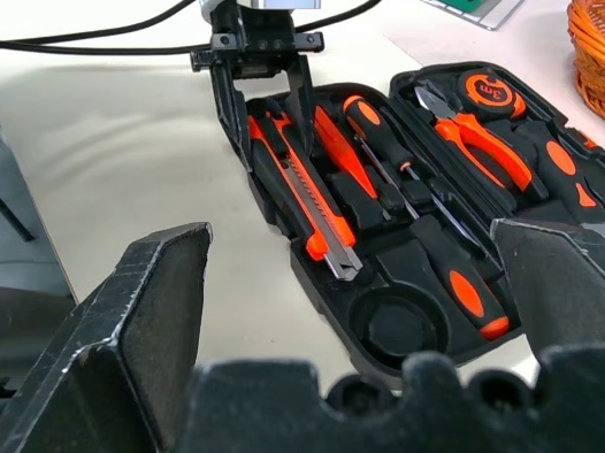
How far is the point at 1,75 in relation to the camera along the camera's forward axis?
0.38m

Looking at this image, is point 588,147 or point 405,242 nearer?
point 405,242

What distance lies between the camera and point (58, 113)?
0.36m

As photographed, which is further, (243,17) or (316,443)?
(243,17)

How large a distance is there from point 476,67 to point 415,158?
15.7 cm

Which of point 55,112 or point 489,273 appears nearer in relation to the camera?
point 489,273

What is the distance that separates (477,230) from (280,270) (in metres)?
0.14

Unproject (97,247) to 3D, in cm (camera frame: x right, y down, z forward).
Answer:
(-12.7, 1.3, 28.6)

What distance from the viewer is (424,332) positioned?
0.845 ft

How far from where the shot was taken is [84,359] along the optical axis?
57 mm

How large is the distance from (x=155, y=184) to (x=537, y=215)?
0.894 ft

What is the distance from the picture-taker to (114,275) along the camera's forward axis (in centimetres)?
7.0

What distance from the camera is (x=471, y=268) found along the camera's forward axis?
28.2cm

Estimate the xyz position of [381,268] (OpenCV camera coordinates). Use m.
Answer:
(0.049, 0.026, 0.279)

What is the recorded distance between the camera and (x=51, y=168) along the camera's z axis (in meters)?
0.32

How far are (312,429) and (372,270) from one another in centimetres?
24.0

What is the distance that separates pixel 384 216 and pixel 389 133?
0.267 ft

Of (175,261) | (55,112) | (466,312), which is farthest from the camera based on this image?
(55,112)

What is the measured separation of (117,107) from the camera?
1.210 feet

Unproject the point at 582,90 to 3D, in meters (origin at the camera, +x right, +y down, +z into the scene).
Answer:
(0.288, -0.140, 0.449)

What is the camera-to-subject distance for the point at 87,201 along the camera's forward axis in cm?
30.7

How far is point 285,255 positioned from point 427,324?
0.10m

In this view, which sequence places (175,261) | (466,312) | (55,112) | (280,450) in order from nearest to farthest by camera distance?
(280,450)
(175,261)
(466,312)
(55,112)
